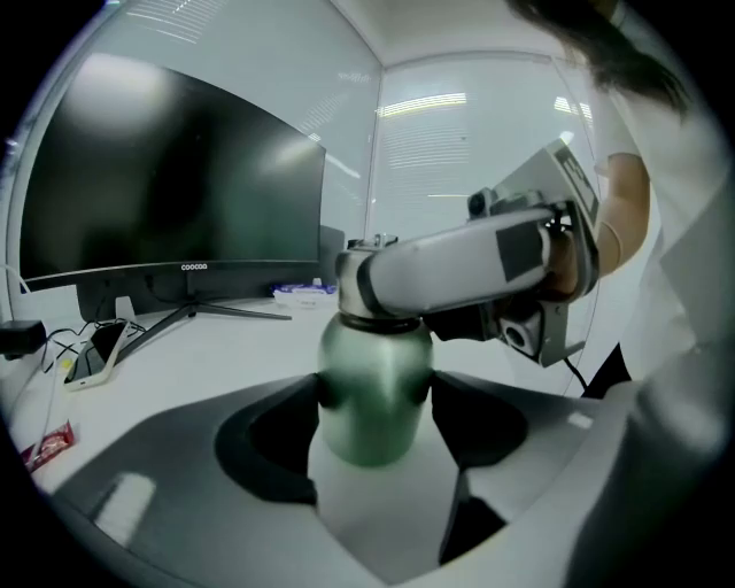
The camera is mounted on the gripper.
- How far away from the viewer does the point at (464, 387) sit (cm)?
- 5.9 cm
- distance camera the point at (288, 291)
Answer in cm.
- 45.0 cm
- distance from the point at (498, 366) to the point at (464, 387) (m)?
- 0.245 m
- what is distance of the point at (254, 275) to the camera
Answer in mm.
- 409 mm
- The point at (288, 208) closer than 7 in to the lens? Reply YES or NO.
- NO
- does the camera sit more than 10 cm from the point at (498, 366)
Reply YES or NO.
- YES
